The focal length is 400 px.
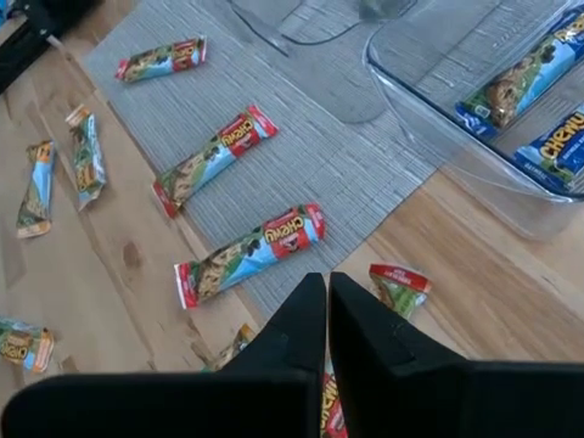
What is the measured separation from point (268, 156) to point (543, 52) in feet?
0.75

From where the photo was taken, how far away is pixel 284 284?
31.1cm

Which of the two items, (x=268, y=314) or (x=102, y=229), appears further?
(x=102, y=229)

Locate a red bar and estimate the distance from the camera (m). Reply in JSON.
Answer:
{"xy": [246, 258], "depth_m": 0.313}

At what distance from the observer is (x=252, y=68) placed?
0.42 metres

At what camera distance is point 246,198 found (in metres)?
0.35

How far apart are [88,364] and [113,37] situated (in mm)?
440

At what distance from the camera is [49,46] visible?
614 millimetres

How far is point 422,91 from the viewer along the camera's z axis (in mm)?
330

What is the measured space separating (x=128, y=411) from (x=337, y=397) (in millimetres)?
246

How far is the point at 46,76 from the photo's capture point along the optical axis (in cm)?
58.1

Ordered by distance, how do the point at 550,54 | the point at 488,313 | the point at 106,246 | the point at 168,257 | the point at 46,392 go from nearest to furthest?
the point at 46,392 → the point at 488,313 → the point at 550,54 → the point at 168,257 → the point at 106,246

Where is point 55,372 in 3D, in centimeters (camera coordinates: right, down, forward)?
(-22.1, 14.4, 36.3)

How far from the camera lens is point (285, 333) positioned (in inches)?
2.70

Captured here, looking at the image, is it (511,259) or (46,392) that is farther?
(511,259)

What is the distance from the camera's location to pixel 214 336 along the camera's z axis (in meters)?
0.32

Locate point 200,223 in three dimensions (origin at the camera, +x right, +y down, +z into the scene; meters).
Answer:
(-0.085, 0.004, 0.365)

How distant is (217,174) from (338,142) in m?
0.12
